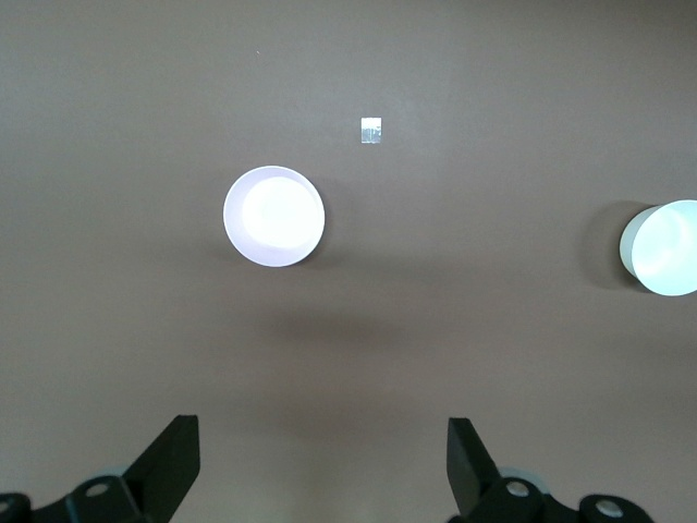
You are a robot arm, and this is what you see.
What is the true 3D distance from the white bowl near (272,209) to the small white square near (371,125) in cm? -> 16.2
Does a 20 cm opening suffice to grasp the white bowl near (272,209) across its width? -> yes
